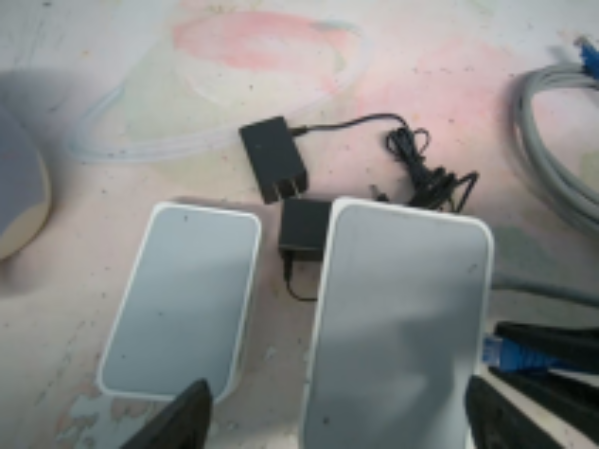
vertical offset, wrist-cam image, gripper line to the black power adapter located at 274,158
Roughly 53 millimeters up.
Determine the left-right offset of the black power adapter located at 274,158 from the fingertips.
About 42 millimeters left, I think.
